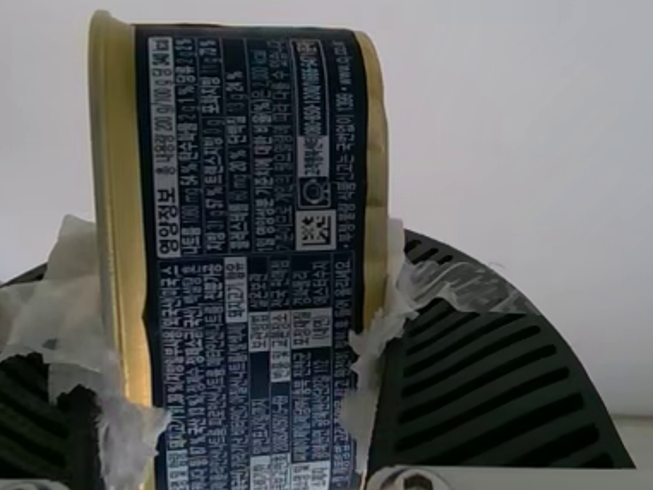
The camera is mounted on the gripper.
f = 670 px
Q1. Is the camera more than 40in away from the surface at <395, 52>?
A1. no

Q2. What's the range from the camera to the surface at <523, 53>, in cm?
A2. 71.5cm

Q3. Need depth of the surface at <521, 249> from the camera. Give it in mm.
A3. 1032mm

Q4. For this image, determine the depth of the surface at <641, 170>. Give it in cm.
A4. 83.6cm

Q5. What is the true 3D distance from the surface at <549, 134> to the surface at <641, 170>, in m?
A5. 0.129m

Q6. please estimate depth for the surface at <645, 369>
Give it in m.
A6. 1.287m

